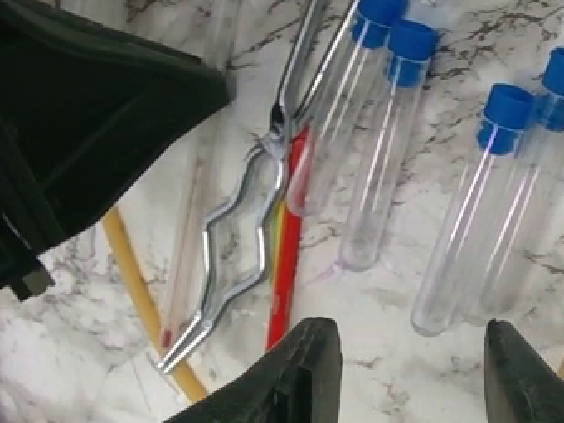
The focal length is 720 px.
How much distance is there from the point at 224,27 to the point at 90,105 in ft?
0.223

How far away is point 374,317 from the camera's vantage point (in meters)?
0.250

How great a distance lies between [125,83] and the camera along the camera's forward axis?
0.232 meters

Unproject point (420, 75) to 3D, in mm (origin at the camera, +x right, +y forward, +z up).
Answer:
(40, 207, 40)

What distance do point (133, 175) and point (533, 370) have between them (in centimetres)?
17.1

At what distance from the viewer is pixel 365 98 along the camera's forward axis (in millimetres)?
230

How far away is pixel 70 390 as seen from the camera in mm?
440

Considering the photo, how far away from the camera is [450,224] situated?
217mm

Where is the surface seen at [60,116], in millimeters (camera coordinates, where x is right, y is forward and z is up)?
(-60, 220, 26)

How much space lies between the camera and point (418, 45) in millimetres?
202

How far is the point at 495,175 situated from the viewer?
0.201m

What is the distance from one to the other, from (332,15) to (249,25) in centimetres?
3.9

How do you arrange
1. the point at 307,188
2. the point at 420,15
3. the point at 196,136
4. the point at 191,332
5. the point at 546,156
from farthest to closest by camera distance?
the point at 191,332, the point at 196,136, the point at 307,188, the point at 420,15, the point at 546,156

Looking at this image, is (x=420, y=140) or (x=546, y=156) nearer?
(x=546, y=156)

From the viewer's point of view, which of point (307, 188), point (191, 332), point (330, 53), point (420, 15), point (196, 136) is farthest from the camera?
point (191, 332)

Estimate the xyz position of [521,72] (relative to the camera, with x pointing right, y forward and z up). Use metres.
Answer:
(0.065, 0.189, 0.038)

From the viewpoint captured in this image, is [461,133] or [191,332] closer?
[461,133]

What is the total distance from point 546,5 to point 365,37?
0.180ft

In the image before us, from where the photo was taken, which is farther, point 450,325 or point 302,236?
point 302,236

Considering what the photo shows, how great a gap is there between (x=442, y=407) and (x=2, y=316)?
329 mm

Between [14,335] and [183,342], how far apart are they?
19.8 centimetres

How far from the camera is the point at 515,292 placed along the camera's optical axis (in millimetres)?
205

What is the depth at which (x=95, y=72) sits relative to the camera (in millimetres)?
222
